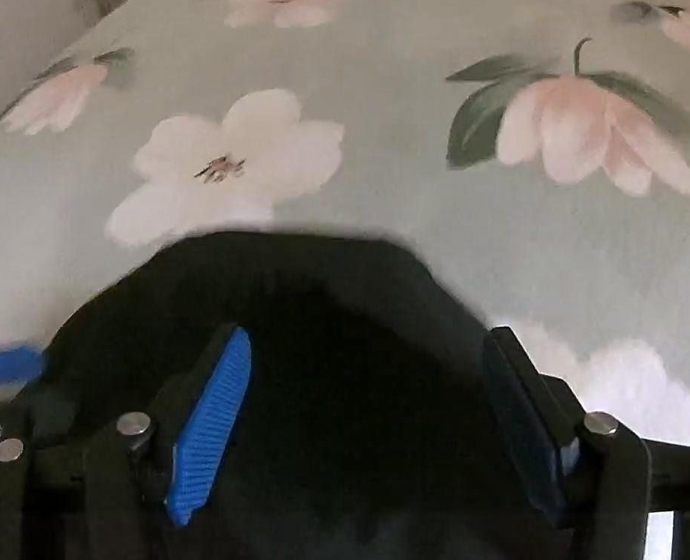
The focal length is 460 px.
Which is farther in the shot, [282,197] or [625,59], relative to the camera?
[625,59]

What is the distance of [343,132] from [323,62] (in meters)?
0.122

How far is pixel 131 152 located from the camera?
1.245 feet

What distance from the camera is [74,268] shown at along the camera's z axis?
1.017 feet

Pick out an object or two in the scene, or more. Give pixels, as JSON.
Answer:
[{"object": "black fabric", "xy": [339, 316]}]

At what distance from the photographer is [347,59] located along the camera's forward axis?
422 mm

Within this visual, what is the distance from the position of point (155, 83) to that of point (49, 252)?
9.23 inches

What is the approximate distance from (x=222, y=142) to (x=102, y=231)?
12.7 centimetres

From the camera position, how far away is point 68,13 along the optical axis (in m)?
1.098

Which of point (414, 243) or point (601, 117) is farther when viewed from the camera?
point (601, 117)

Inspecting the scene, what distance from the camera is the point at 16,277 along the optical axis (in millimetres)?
311

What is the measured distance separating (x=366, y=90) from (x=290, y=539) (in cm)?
35.7

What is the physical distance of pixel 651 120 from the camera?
32.7 centimetres

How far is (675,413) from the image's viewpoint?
199 mm

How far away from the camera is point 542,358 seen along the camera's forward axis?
23.4cm

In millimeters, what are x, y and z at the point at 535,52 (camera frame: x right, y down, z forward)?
(196, -230, 401)

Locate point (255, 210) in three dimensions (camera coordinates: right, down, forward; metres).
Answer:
(-0.064, -0.049, 0.320)
